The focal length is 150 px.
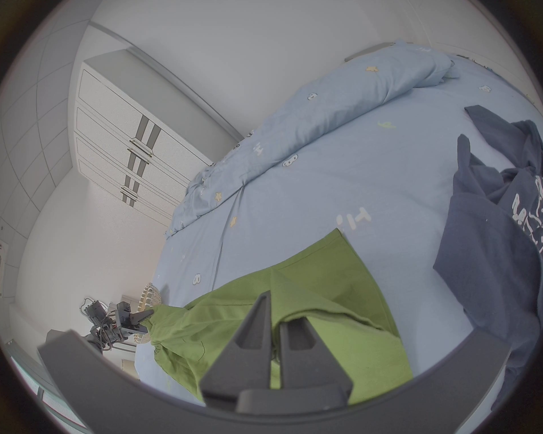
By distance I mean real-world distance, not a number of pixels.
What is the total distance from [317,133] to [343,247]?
0.301m

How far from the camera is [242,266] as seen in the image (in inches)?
11.27

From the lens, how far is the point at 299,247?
224mm

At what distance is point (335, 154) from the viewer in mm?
279

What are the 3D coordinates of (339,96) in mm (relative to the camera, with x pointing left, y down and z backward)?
(-169, -298, -280)

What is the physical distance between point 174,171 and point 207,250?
106.1 centimetres

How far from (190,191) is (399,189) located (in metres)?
0.999

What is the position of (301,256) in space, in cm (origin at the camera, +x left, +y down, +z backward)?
(-4.4, 5.8, -21.0)

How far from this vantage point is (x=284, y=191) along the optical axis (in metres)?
0.325

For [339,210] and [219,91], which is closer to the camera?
[339,210]

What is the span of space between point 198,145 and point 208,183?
56.6 centimetres

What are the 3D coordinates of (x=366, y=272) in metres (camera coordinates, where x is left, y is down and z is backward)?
(-0.107, 0.062, -0.142)

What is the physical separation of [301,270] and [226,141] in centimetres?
138.3

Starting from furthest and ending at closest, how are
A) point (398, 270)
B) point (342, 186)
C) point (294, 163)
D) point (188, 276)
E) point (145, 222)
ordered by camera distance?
point (145, 222) > point (188, 276) > point (294, 163) > point (342, 186) > point (398, 270)

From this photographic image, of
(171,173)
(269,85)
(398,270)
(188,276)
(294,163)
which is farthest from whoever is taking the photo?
(171,173)

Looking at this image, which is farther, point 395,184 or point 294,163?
point 294,163

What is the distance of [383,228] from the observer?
0.155 metres

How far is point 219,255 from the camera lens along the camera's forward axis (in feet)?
1.184

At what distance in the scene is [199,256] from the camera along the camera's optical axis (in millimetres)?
438

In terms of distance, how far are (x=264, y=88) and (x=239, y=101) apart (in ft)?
0.823

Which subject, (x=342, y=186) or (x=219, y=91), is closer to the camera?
(x=342, y=186)

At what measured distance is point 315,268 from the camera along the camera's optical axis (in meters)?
0.184

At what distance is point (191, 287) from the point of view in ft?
1.230
